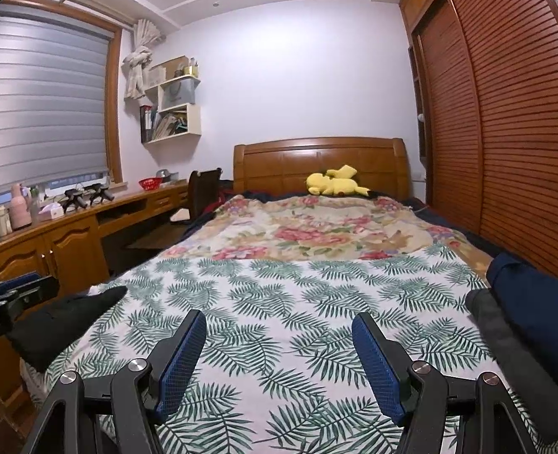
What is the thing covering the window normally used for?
Blocking light and giving privacy
What is the distance between the camera and the leaf-print sheet @ (286, 287)?
27.9 inches
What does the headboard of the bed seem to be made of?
The headboard seems to be made of brown wood.
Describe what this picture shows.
Two dark gripper fingers are in front of a bed with leaf-print and floral covers and a yellow plush toy, in a bedroom with a wooden desk on the left and a slatted wooden wardrobe on the right.
